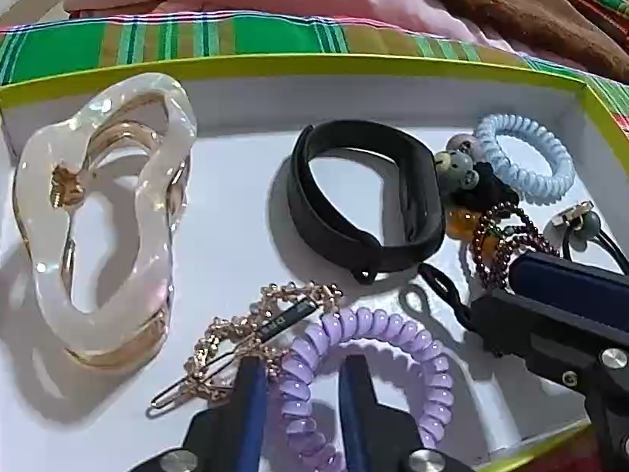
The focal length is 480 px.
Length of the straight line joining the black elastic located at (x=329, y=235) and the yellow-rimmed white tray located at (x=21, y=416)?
I get 11.0 cm.

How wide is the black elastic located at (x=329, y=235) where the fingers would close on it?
5.3 cm, roughly.

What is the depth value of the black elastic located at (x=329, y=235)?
I'd say 14.9 cm.

